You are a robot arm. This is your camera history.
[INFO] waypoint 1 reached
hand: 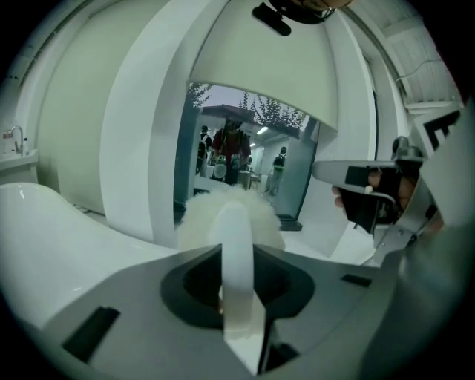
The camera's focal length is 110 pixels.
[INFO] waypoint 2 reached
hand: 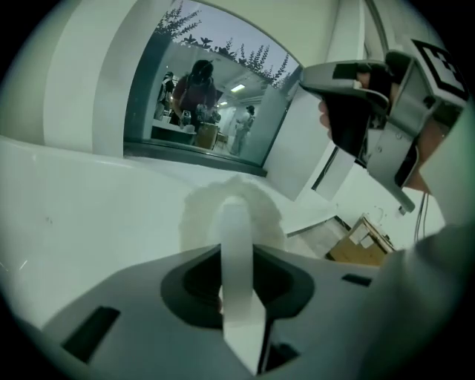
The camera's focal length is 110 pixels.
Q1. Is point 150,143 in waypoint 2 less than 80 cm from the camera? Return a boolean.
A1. True

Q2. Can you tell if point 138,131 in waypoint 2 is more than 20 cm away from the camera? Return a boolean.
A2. True

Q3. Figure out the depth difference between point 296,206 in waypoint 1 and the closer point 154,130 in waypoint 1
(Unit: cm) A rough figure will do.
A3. I'd say 54 cm.

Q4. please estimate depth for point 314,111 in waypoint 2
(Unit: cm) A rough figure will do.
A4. Around 47 cm.

